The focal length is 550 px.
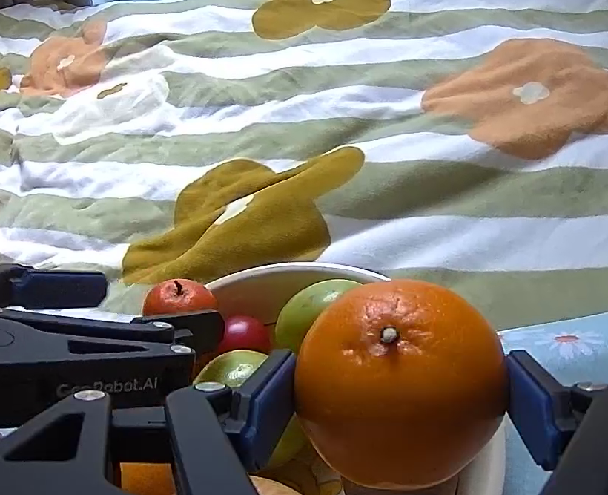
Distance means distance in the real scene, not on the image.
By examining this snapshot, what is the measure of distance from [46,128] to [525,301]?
0.868 m

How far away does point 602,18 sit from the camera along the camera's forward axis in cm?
76.2

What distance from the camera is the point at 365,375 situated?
11.8 centimetres

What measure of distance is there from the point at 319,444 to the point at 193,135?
2.385 feet

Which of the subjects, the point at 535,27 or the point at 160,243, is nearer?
the point at 160,243

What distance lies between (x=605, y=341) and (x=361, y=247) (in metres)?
0.332

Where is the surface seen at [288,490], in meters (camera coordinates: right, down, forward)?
(-0.008, 0.089, 0.190)

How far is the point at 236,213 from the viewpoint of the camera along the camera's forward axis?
2.070ft

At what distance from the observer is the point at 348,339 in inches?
4.90

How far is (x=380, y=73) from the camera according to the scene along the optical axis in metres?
0.776

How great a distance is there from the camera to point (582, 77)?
0.653 m

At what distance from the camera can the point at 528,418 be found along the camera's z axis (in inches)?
4.09

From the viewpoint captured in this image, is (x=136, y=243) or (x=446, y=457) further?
(x=136, y=243)

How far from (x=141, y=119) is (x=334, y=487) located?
2.476ft

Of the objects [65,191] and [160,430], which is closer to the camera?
[160,430]

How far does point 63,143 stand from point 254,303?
2.420 ft

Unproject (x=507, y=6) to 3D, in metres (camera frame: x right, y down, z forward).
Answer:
(0.333, -0.410, 0.825)

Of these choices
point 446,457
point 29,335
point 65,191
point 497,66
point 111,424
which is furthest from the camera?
point 65,191

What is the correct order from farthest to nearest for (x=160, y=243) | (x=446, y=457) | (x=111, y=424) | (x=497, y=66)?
1. (x=497, y=66)
2. (x=160, y=243)
3. (x=446, y=457)
4. (x=111, y=424)

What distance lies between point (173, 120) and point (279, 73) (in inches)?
7.16

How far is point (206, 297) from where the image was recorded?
273mm

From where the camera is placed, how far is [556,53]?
70.2cm

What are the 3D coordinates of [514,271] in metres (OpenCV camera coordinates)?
(0.201, 0.024, 0.504)
